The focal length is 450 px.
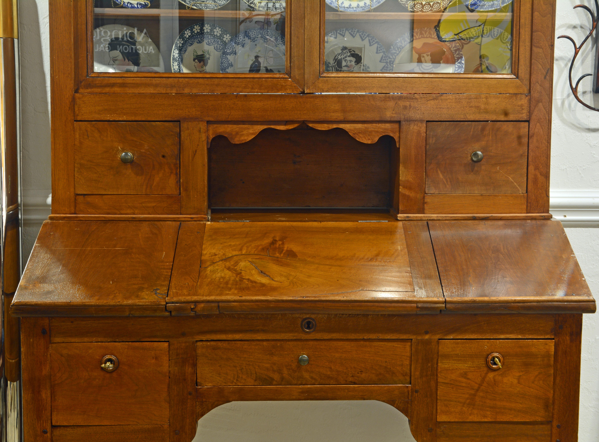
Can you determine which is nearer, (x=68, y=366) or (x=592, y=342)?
(x=68, y=366)

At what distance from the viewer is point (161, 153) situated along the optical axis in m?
1.22

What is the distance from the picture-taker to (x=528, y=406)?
1.11 metres

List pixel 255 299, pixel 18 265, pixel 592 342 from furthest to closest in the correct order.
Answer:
pixel 592 342 → pixel 18 265 → pixel 255 299

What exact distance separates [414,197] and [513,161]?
290 millimetres

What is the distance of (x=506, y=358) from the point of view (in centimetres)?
110

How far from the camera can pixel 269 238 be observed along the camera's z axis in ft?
3.92

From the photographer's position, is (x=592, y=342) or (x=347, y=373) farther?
(x=592, y=342)

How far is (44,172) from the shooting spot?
161cm

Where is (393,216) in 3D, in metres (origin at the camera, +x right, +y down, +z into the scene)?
(0.27, -0.01, 1.31)

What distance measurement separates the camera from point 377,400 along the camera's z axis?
48.0 inches

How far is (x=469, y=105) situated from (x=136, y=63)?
92 cm

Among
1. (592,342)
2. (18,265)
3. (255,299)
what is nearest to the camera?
(255,299)

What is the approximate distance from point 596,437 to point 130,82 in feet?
6.81

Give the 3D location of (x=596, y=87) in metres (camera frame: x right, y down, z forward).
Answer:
(1.07, -0.48, 1.62)

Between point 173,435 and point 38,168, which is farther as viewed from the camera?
point 38,168

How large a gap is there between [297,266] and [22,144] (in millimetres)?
1138

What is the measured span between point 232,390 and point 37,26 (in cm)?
138

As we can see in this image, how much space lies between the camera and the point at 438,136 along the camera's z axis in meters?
1.24

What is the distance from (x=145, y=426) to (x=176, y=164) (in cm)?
66

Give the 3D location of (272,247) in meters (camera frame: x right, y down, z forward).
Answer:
(-0.07, 0.07, 1.17)

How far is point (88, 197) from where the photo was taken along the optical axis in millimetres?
1229

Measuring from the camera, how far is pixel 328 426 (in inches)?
67.9
